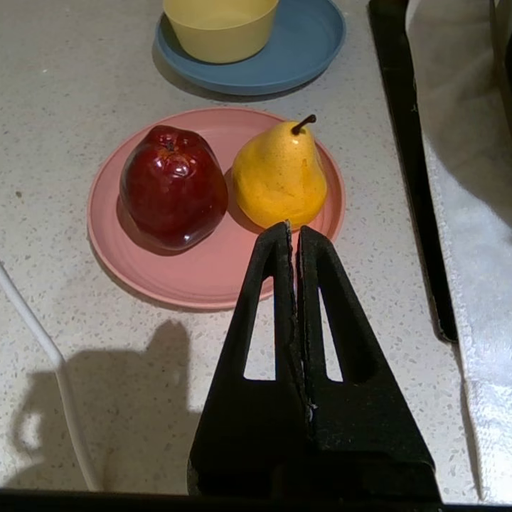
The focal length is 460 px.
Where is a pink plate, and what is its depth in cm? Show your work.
Location: (193, 278)
Edge pixels: (94, 181), (242, 213)
Size in pixels = sqrt((242 - 94)^2 + (213 - 181)^2) = 151 px
Physical size ≈ 12.0 cm
Depth = focal length * physical size / size in pixels = 460 * 12.0 / 151 = 36.6 cm
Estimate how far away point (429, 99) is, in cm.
41.0
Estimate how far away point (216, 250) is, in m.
0.348
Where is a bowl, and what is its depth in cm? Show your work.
Location: (227, 40)
Edge pixels: (174, 32), (270, 32)
Size in pixels = 270 - 174 = 96 px
Physical size ≈ 9.3 cm
Depth = focal length * physical size / size in pixels = 460 * 9.3 / 96 = 44.6 cm
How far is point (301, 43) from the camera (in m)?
0.469
